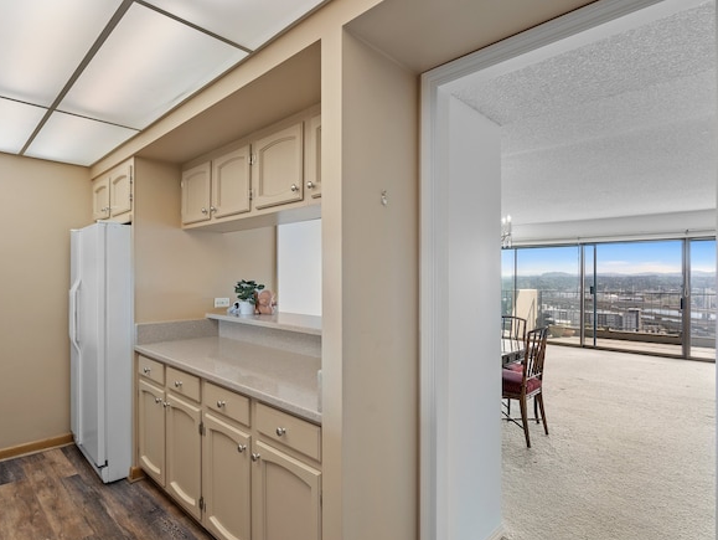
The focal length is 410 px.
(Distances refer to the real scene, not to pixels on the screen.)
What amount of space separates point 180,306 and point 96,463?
3.75 feet

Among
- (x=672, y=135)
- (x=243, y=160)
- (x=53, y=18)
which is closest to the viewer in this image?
(x=53, y=18)

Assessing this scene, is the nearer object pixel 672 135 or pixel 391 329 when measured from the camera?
pixel 391 329

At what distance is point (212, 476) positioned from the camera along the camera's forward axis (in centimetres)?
200

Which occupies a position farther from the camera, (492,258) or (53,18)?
(492,258)

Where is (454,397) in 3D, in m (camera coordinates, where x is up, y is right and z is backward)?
(-0.58, 0.44, -1.86)

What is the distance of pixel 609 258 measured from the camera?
7.66m

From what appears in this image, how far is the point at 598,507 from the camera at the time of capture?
2432mm

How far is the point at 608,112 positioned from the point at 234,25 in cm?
211

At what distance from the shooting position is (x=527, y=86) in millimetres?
1951

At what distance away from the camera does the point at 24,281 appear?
10.3 feet

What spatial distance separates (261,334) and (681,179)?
4.67 m

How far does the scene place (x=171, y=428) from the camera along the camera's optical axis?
2335 mm

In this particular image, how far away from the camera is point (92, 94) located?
2081 millimetres

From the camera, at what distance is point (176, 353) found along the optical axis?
2495mm

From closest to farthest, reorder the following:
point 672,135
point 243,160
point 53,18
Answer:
point 53,18 → point 243,160 → point 672,135

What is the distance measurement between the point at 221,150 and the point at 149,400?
1635 mm

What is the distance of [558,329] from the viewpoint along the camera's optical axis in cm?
847

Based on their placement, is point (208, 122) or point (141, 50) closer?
point (141, 50)

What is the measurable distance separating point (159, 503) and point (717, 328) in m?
2.80

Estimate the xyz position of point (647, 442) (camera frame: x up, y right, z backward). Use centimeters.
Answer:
(-145, 243, -341)

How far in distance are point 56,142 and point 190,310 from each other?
56.2 inches

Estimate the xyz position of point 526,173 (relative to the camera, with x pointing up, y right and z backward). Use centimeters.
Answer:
(94, 164, -403)
